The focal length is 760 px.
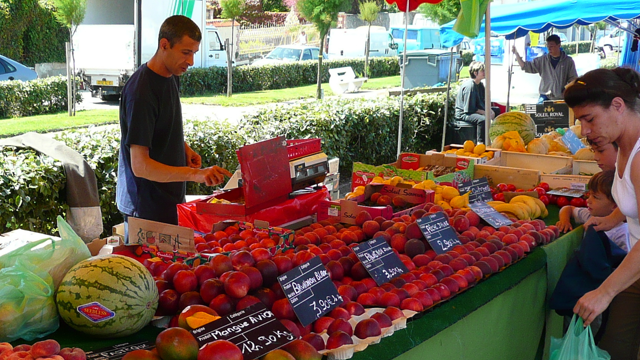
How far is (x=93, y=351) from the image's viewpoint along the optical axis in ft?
7.04

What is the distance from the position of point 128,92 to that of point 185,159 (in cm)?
55

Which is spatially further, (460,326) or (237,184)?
(237,184)

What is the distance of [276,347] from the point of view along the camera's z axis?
2.08 meters

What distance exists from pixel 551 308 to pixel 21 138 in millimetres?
4200

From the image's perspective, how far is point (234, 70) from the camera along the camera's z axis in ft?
81.7

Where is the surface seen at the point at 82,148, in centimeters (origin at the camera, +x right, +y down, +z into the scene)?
(-203, -27, 631)

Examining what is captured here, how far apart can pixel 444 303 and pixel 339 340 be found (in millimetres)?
716

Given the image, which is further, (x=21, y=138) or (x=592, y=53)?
(x=592, y=53)

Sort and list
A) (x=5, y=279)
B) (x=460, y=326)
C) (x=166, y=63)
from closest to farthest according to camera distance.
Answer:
(x=5, y=279) → (x=460, y=326) → (x=166, y=63)

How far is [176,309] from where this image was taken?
8.06ft

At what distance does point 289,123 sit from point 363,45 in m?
25.1

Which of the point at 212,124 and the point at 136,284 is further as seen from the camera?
the point at 212,124

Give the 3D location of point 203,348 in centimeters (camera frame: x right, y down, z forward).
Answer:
(-30, 44, 193)

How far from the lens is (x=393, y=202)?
162 inches

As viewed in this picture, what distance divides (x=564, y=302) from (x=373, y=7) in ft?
76.4

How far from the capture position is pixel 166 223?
353cm

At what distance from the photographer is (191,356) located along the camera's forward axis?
1959 millimetres

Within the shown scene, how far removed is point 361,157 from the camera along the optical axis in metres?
10.7

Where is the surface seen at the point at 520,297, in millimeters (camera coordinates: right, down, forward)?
(856, 510, 3379)

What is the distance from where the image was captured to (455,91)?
12.6m

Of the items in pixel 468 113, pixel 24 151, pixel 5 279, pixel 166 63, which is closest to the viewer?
pixel 5 279

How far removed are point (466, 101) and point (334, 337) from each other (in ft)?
27.9
